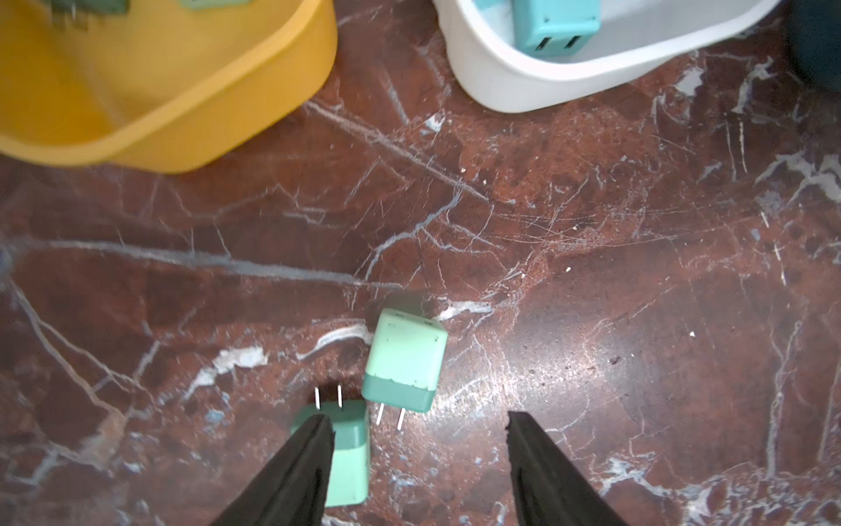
Which object is farther from the gripper's fingertips in 3D space, the yellow bin at [147, 90] or the green plug at [410, 338]?
Options: the yellow bin | the green plug
the yellow bin
Is the white bin at [649, 30] offset to the left relative to the end effector?
Options: No | Yes
No
Is it true that advancing the gripper 70 millimeters would make its fingertips undershoot the white bin at [649, 30]?
Options: Yes | No
Yes
